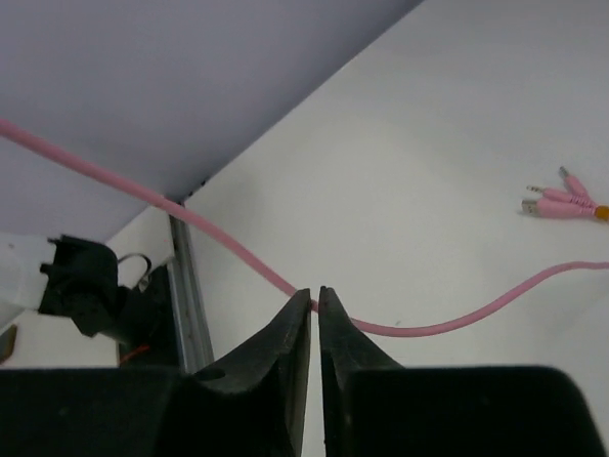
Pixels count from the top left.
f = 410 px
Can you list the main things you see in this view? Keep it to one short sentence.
I see a pink cord, some pink connectors, a pale flat surface, black gripper fingers and some black-and-white equipment on the left.
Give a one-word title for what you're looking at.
Cable
What distance is the plugs at (560, 202) from the robot's fingertips? Measure in mm. No need to be exact.
249
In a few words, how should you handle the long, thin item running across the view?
Grip gently, don't yank it.
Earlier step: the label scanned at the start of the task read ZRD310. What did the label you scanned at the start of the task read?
The label read ZRD310.
